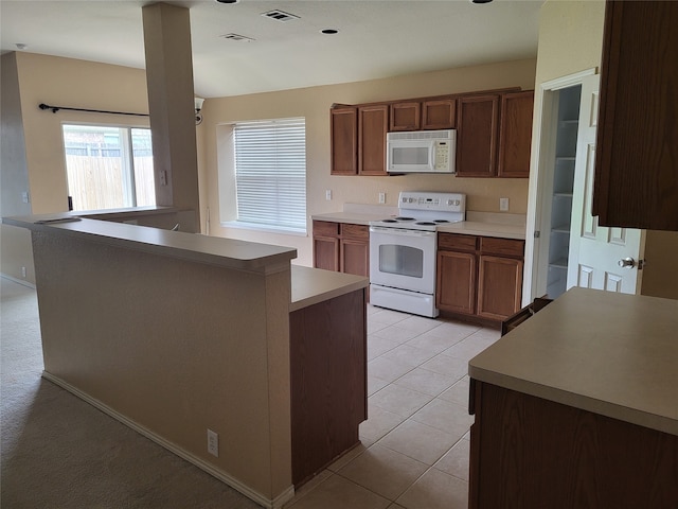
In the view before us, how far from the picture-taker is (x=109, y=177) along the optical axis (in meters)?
5.97

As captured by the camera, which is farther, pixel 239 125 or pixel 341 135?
pixel 239 125

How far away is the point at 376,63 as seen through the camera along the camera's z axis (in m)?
5.03

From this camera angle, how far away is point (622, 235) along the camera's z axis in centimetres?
273

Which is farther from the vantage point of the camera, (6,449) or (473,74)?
(473,74)

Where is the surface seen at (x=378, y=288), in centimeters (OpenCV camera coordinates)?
(40, 35, 507)

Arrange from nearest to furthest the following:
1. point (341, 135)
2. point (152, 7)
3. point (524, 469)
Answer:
point (524, 469) → point (152, 7) → point (341, 135)

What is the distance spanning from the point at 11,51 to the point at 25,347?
3102mm

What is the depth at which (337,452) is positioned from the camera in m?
2.50

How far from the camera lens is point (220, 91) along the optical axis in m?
6.71

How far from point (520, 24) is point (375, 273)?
253cm

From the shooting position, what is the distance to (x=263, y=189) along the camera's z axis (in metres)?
6.99

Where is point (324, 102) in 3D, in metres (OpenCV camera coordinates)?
(-0.17, -1.80, 5.91)

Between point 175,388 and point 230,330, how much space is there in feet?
1.95

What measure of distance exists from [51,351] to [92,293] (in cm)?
83

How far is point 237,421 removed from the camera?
2201 mm

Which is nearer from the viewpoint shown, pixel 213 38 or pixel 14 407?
pixel 14 407

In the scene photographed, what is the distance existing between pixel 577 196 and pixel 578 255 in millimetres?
377

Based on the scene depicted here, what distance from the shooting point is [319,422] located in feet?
7.73

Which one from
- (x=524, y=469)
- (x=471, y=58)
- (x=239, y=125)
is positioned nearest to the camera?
(x=524, y=469)

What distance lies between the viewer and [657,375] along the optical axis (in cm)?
127

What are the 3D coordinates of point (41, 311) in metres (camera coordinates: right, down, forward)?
(-2.00, 0.38, 3.34)

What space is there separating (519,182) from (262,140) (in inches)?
143
